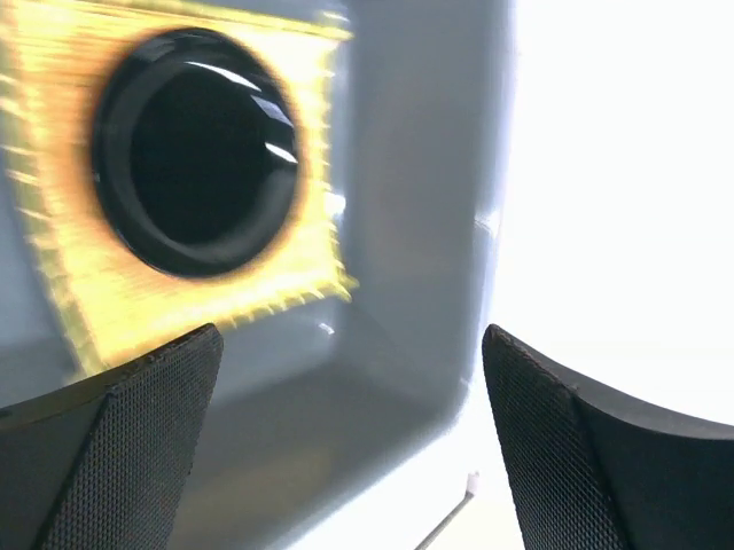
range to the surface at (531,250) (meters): 0.67
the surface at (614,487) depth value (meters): 0.07
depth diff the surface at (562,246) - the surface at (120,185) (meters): 0.38
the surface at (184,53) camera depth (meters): 0.27
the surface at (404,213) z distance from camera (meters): 0.36
